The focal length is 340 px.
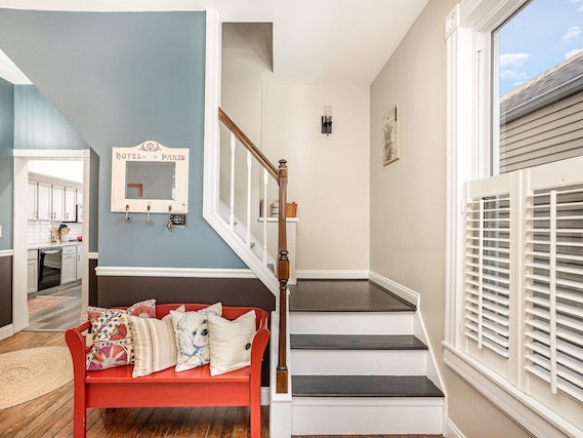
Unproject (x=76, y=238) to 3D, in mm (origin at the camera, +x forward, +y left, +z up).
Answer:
(7048, 4602, -415)

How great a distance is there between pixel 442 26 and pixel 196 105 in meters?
1.70

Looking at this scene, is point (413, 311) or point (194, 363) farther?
point (413, 311)

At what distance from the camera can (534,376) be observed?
1396mm

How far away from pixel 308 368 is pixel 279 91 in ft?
9.24

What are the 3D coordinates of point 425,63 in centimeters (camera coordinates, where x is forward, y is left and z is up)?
(231, -91, 106)

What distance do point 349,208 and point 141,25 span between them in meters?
2.51

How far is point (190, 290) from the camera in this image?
2.39 metres

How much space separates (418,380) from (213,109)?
7.51 feet

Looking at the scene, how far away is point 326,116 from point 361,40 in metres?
0.94

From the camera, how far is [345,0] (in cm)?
228

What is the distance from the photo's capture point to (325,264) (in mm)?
3695

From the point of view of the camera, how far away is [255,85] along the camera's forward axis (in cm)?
344

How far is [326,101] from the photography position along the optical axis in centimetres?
369

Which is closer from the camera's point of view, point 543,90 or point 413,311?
point 543,90

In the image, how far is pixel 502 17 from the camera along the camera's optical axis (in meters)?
1.72

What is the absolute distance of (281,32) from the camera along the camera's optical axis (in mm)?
2641

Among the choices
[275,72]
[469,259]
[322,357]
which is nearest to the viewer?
[469,259]

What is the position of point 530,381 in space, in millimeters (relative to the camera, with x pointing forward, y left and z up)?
(1414, -989, -671)

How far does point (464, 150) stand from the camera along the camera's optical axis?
187 centimetres

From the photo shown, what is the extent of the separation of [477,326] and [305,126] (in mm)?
2627

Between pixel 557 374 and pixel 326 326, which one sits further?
pixel 326 326

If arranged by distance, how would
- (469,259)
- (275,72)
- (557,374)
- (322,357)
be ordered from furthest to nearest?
(275,72)
(322,357)
(469,259)
(557,374)
